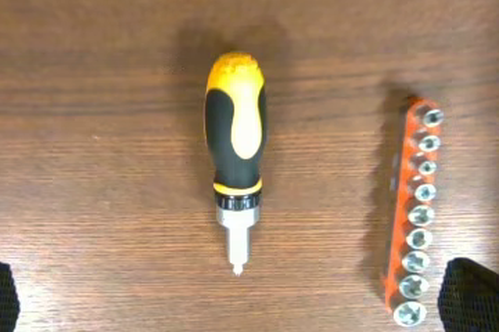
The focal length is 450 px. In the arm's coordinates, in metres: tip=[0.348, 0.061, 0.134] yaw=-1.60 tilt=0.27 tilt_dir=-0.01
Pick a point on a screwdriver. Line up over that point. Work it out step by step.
Screwdriver: pixel (234, 89)
Going straight down, the gripper lands at: (230, 152)
Offset right in the image ≈ 0.002 m
Offset up in the image ≈ 0.029 m
Image right, in the arm's axes = (cos(yaw), sin(yaw)) = (cos(-1.60), sin(-1.60)) = (-0.029, -1.000)
Image up, in the arm's axes = (-sin(yaw), cos(yaw)) = (1.000, -0.029)
Move = offset right × image right + offset up × image up = 0.002 × (-0.029, -1.000) + 0.029 × (1.000, -0.029) = (0.029, -0.003) m
Target = tip + move = (0.348, 0.061) + (0.029, -0.003) = (0.377, 0.058) m
Distance to move = √(0.029² + (-0.003)²) = 0.029 m
Lined up already (within 0.02 m)? 0.029 ≥ 0.02, so no
